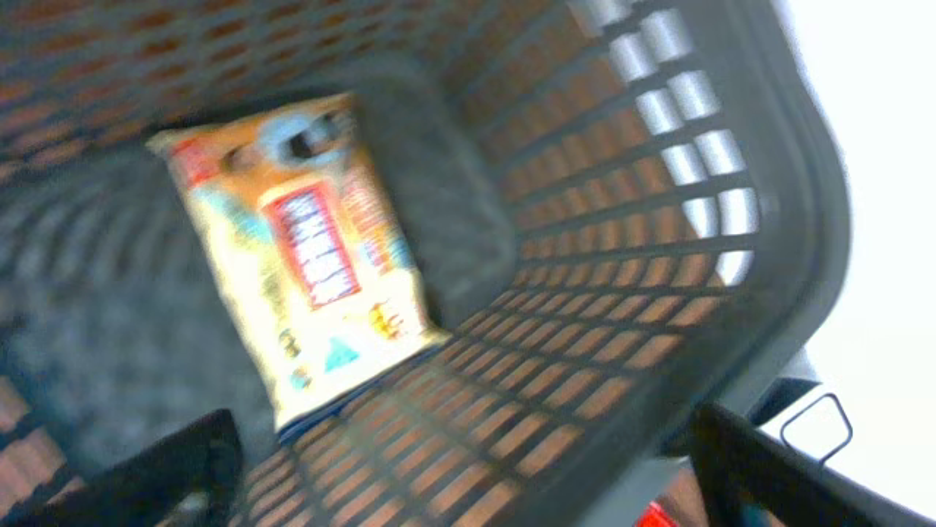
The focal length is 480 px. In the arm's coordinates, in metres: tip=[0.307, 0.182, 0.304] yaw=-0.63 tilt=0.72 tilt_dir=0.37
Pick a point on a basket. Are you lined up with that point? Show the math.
Basket: at (593, 131)
Spot straight below the gripper: (304, 354)
Gap right in the picture ≈ 0.165 m
Gap up in the picture ≈ 0.154 m
Picture right, in the arm's axes = (cos(yaw), sin(yaw)) = (cos(-0.63), sin(-0.63)) = (0.808, -0.589)
Picture up, in the arm's axes = (-sin(yaw), cos(yaw)) = (0.589, 0.808)
Move = gap right · picture right + gap up · picture up = 0.165 · (0.808, -0.589) + 0.154 · (0.589, 0.808) = (0.224, 0.027) m
Goal = tip + move = (0.307, 0.182) + (0.224, 0.027) = (0.531, 0.209) m
Length of the move = √(0.224² + 0.027²) = 0.226 m
Lined up (within 0.02 m)? 0.226 ≥ 0.02, so no
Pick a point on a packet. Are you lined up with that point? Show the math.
Packet: at (316, 275)
Spot straight below the gripper: (304, 354)
Gap right in the picture ≈ 0.005 m
Gap up in the picture ≈ 0.056 m
Picture right, in the arm's axes = (cos(yaw), sin(yaw)) = (cos(-0.63), sin(-0.63)) = (0.808, -0.589)
Picture up, in the arm's axes = (-sin(yaw), cos(yaw)) = (0.589, 0.808)
Move = gap right · picture right + gap up · picture up = 0.005 · (0.808, -0.589) + 0.056 · (0.589, 0.808) = (0.037, 0.042) m
Goal = tip + move = (0.307, 0.182) + (0.037, 0.042) = (0.344, 0.224) m
Length of the move = √(0.037² + 0.042²) = 0.056 m
Lined up (within 0.02 m)? 0.056 ≥ 0.02, so no
